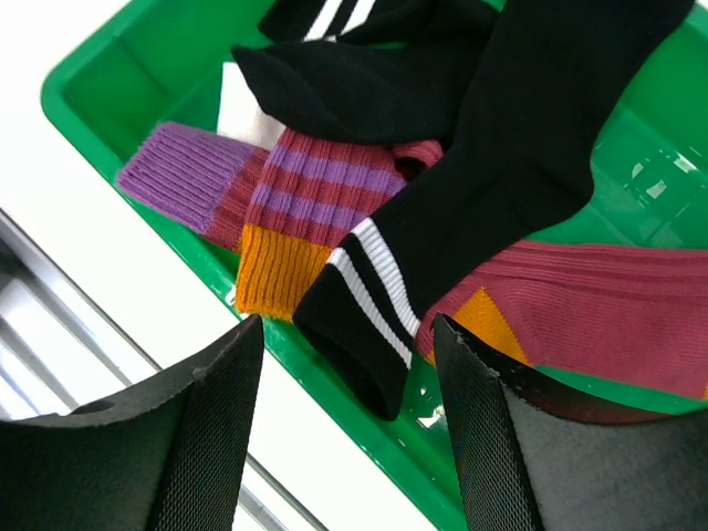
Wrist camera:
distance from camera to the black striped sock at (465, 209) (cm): 21
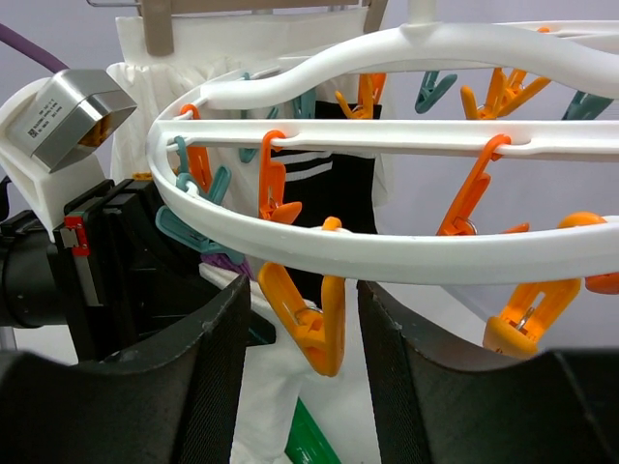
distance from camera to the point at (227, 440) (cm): 11
